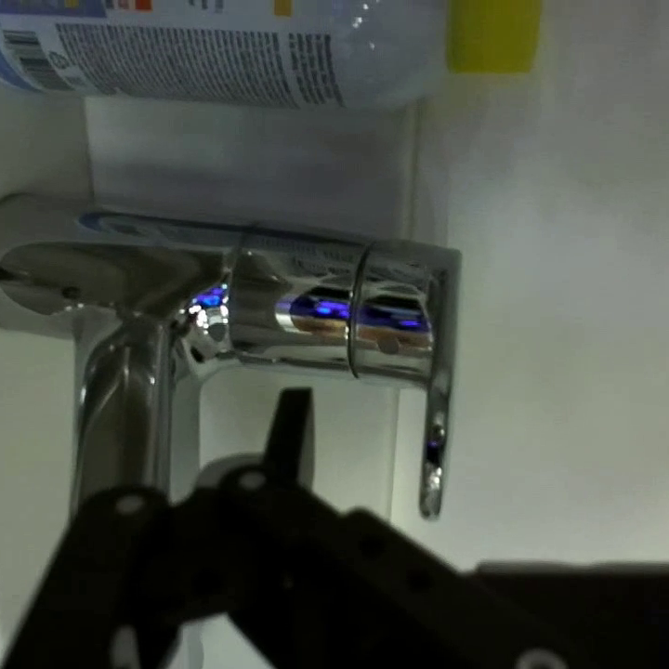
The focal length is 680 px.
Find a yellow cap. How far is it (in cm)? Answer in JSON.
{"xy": [478, 45], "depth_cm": 22.0}
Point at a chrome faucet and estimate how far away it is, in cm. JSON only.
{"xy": [181, 298], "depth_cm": 24.3}
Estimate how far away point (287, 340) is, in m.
0.243
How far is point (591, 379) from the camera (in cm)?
32.0
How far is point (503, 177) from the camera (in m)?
0.296
